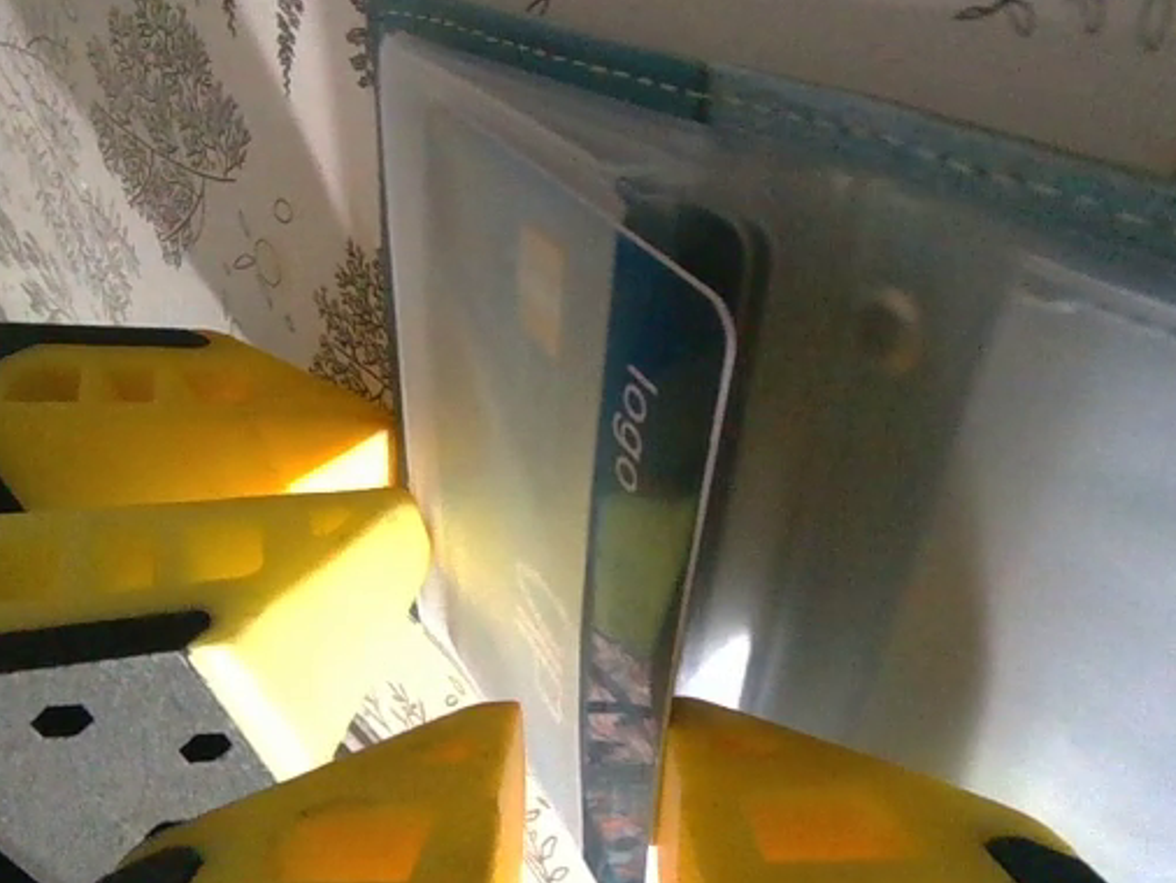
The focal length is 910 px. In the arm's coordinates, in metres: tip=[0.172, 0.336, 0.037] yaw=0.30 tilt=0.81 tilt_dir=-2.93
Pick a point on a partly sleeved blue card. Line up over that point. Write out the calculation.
Partly sleeved blue card: pixel (651, 470)
Going straight down, the gripper lands at: (714, 654)
Error right in the image ≈ 0.002 m
Error up in the image ≈ 0.030 m
Image right, in the arm's axes = (cos(yaw), sin(yaw)) = (cos(0.30), sin(0.30)) = (0.955, 0.296)
Image up, in the arm's axes = (-sin(yaw), cos(yaw)) = (-0.296, 0.955)
Move = error right × image right + error up × image up = 0.002 × (0.955, 0.296) + 0.030 × (-0.296, 0.955) = (-0.007, 0.029) m
New position = tip + move = (0.172, 0.336) + (-0.007, 0.029) = (0.165, 0.365) m
Length of the move = √((-0.007)² + 0.029²) = 0.030 m
Lined up to begin with (within 0.02 m)? 0.030 ≥ 0.02, so no
